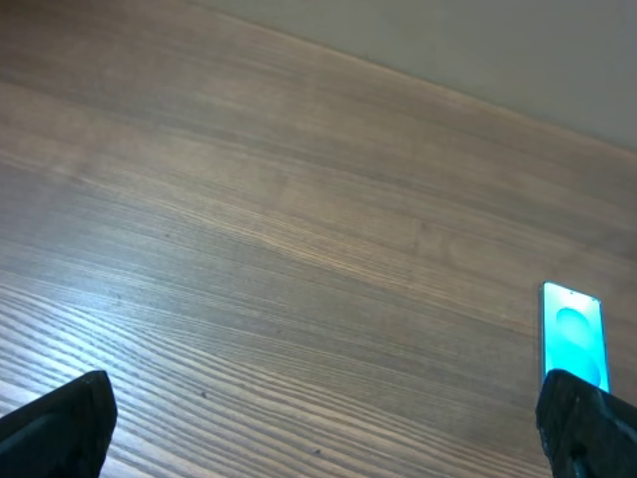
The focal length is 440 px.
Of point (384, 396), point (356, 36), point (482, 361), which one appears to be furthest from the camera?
point (356, 36)

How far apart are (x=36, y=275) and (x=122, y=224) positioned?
0.085 metres

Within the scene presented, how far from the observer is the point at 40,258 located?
0.399 m

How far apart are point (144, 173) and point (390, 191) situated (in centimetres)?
28.0

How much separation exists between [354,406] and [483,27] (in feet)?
1.730

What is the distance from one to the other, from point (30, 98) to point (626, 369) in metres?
0.720

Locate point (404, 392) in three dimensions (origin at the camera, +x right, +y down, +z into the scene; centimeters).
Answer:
(7.7, 13.8, 38.7)

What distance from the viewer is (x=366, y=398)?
37.9cm

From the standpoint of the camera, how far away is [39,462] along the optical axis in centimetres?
7.3

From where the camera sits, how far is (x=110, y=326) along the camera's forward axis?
14.75 inches

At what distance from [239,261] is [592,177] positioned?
0.516 m

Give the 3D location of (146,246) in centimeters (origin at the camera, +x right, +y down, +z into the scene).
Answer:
(-16.5, 0.7, 42.4)

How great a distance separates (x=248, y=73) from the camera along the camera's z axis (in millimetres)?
601

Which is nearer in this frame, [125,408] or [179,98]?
[125,408]

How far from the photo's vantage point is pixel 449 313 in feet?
1.450

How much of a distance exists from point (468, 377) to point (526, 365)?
67mm

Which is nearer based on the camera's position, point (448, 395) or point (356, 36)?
point (448, 395)

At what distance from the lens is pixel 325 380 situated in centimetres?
38.1

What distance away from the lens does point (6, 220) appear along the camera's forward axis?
0.413 metres

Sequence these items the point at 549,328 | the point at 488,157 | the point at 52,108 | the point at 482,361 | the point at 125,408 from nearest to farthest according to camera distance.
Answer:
the point at 125,408 < the point at 482,361 < the point at 549,328 < the point at 52,108 < the point at 488,157

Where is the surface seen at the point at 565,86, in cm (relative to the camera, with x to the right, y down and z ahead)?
(36.3, -22.4, 62.5)

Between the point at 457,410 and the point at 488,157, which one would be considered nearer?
the point at 457,410

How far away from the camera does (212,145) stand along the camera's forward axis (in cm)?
51.3
